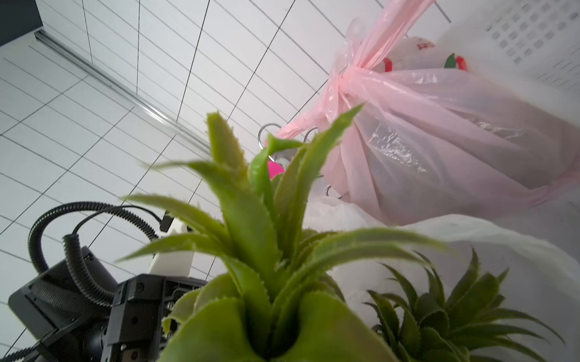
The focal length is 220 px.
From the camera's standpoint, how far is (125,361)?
163 millimetres

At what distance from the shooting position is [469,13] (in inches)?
16.34

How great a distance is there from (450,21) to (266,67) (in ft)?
1.274

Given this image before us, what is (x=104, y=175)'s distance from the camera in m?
0.642

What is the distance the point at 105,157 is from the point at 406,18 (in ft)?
2.752

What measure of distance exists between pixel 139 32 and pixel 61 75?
348mm

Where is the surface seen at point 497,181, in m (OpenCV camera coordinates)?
(0.179, 0.001, 0.205)

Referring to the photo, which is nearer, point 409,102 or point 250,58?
point 409,102

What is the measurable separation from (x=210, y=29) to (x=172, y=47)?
5.67 inches

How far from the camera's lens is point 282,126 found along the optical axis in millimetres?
708

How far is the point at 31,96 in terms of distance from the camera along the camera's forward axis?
1.964 feet

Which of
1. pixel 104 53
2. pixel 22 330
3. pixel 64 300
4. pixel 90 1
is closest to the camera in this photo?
pixel 64 300

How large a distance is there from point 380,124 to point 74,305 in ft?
1.182

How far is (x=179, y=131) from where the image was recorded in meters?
0.832

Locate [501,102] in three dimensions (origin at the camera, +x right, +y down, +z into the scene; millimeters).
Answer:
(171, -60, 192)

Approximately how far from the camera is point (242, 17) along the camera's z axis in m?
0.503

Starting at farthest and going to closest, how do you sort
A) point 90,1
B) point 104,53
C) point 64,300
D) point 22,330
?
point 104,53 → point 90,1 → point 22,330 → point 64,300

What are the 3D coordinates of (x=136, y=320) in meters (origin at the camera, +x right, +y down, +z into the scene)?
(-0.134, 0.113, 0.179)

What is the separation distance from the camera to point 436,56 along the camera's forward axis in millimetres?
253

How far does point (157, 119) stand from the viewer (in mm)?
799

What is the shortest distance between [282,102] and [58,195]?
2.197 feet

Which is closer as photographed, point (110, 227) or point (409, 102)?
point (409, 102)

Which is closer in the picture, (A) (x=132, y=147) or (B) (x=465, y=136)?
(B) (x=465, y=136)
